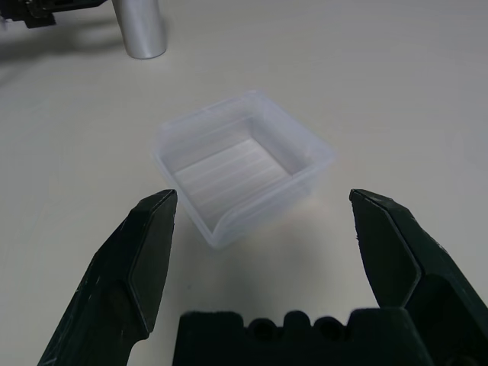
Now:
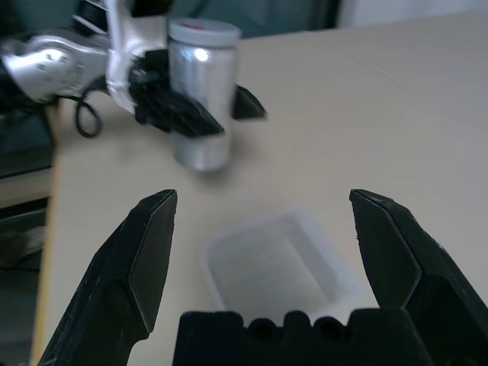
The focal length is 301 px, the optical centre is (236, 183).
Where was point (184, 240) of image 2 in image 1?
[137, 163]
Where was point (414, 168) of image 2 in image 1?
[370, 71]
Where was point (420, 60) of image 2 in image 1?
out of view
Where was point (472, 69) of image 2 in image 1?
out of view
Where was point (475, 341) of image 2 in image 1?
on the gripper
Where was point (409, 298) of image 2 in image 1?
on the gripper
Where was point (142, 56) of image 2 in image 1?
out of view
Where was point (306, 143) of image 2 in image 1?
[258, 59]
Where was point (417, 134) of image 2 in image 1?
[370, 42]
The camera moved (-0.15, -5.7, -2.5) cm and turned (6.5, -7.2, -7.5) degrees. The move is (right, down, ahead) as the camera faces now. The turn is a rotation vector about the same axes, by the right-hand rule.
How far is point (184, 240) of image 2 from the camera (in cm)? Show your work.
In image 1: (137, 163)
Lens distortion: small
With the camera's turn undone = (137, 163) rotated by (-6.5, 7.2, 7.5) degrees = (179, 187)
Shift in y = 187 - 240 = -53 px
Pixels from centre = 187 - 183 = 4 px
Depth = (focal length * move down - pixels from centre * move ahead) / shift = (301 * (-5.7) - 4 * (-2.5)) / (-53) = (-1715.7 - (-10)) / (-53) = -1705.7 / (-53) = 32.2 cm
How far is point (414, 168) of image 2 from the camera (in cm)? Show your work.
In image 1: (370, 71)
Lens distortion: small
With the camera's turn undone = (370, 71) rotated by (-6.5, 7.2, 7.5) degrees = (425, 123)
Shift in y = 123 - 168 = -45 px
Pixels from centre = 123 - 183 = -60 px
Depth = (focal length * move down - pixels from centre * move ahead) / shift = (301 * (-5.7) - (-60) * (-2.5)) / (-45) = (-1715.7 - 150) / (-45) = -1865.7 / (-45) = 41.5 cm
